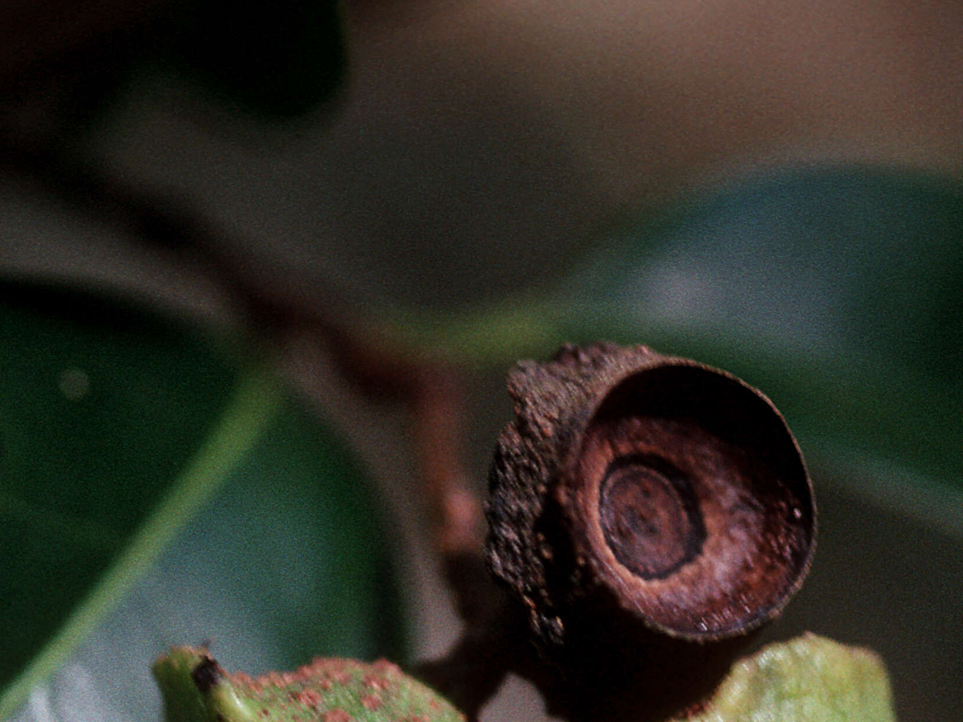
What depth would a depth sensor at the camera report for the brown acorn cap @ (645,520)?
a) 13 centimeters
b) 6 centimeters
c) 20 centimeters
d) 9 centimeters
d
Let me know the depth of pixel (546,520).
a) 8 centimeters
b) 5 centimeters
a
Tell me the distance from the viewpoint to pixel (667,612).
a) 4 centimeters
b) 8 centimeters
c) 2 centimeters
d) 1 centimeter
b
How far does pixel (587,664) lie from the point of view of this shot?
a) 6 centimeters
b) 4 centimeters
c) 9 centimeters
c
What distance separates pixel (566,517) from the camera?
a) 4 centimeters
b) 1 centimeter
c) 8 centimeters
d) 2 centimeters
c
